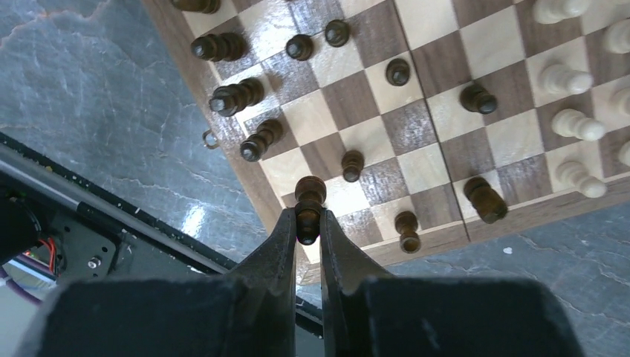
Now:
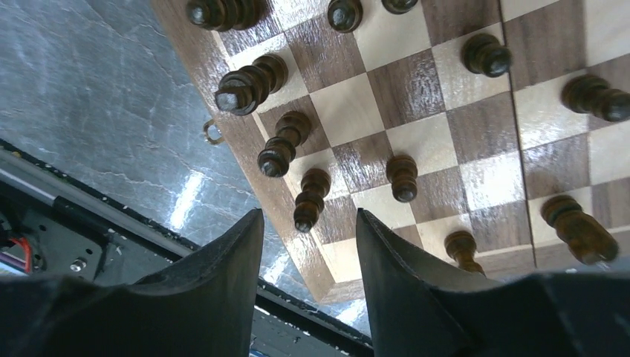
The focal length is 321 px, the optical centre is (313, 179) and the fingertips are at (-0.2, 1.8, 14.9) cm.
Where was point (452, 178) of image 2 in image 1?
[392, 168]
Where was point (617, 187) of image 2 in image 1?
[515, 169]
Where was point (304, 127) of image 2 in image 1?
[277, 130]
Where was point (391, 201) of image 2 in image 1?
[348, 188]
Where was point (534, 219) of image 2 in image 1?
[460, 198]
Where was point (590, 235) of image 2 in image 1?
[489, 201]
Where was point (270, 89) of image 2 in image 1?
[249, 101]
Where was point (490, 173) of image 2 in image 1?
[420, 162]
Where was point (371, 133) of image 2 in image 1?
[327, 134]
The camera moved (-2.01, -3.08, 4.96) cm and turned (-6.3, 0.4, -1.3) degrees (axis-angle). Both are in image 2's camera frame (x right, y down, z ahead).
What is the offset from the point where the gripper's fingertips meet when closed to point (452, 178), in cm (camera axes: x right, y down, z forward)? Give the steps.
Same point in image 1: (392, 168)
Lens distortion: small
Without the rotation = (392, 168) rotated by (6.3, -0.4, 1.3) degrees = (391, 134)
Parallax in x = 391 - 452 = -61 px
Pixels from centre = 391 - 313 = 78 px
Depth = (focal length × move right - pixels from centre × move ahead) / parallax = (321 × (-2.01) - 78 × 4.96) / (-61) = (-645.21 - 386.88) / (-61) = -1032.09 / (-61) = 16.9 cm
Right of the camera = (x - centre x) × depth / focal length = (452 - 313) × 16.9 / 321 = 7.3 cm
Down from the camera = (y - centre y) × depth / focal length = (178 - 179) × 16.9 / 321 = -0.1 cm
From the fingertips = (right, down, depth) - fingertips = (7.3, -0.1, 16.9) - (-0.2, 1.8, 14.9) = (7.5, -1.9, 2.0) cm
Between the fingers? no
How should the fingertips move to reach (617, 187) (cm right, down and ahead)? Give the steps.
Same point in image 1: (515, 169)
Lens distortion: small
Without the rotation = (515, 169) rotated by (6.3, -0.4, 1.3) degrees = (514, 138)
Parallax in x = 514 - 617 = -103 px
Pixels from centre = 514 - 313 = 201 px
Depth = (focal length × move right - pixels from centre × move ahead) / parallax = (321 × (-2.01) - 201 × 4.96) / (-103) = (-645.21 - 996.96) / (-103) = -1642.17 / (-103) = 15.9 cm
Right of the camera = (x - centre x) × depth / focal length = (617 - 313) × 15.9 / 321 = 15.1 cm
Down from the camera = (y - centre y) × depth / focal length = (187 - 179) × 15.9 / 321 = 0.4 cm
From the fingertips = (right, down, depth) - fingertips = (15.1, 0.4, 15.9) - (-0.2, 1.8, 14.9) = (15.3, -1.4, 1.0) cm
Between the fingers? no
